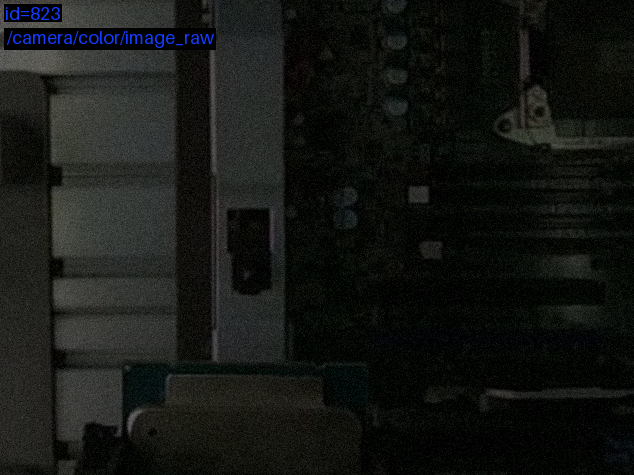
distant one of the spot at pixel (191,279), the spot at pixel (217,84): spot at pixel (191,279)
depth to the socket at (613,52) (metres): 0.358
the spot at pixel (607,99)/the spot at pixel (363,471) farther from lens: spot at pixel (607,99)
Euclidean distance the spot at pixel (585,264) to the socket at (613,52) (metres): 0.087
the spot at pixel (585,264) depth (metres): 0.363
